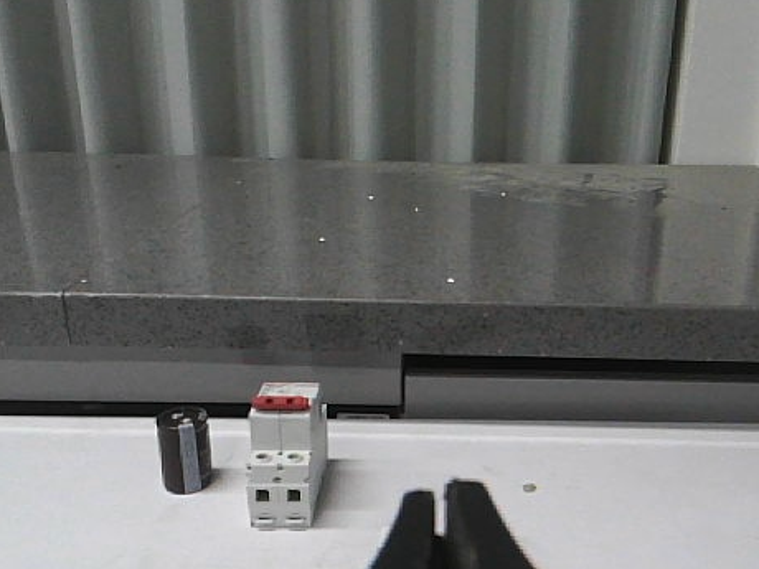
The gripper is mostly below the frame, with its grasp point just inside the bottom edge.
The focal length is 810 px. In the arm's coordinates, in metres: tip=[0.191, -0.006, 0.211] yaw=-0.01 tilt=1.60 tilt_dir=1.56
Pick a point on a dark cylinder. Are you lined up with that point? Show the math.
Dark cylinder: pixel (182, 424)
Going straight down, the gripper lands: below the picture
Offset right in the picture ≈ -0.157 m
Offset up in the picture ≈ 0.331 m
Picture right, in the arm's axes = (cos(yaw), sin(yaw)) = (cos(-0.01), sin(-0.01)) = (1.000, -0.010)
Picture up, in the arm's axes = (-sin(yaw), cos(yaw)) = (0.010, 1.000)
Move = offset right · picture right + offset up · picture up = -0.157 · (1.000, -0.010) + 0.331 · (0.010, 1.000) = (-0.154, 0.333) m
New position = tip + move = (0.191, -0.006) + (-0.154, 0.333) = (0.037, 0.327) m
Distance to move = √((-0.154)² + 0.333²) = 0.367 m
Lined up (within 0.02 m)? 0.367 ≥ 0.02, so no
